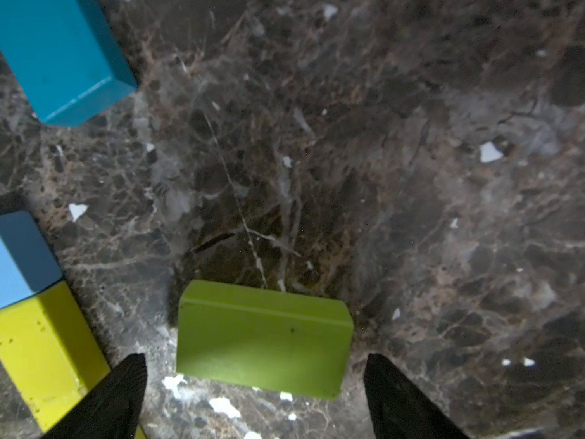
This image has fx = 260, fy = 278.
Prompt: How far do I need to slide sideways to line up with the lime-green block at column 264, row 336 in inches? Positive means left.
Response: -0.1

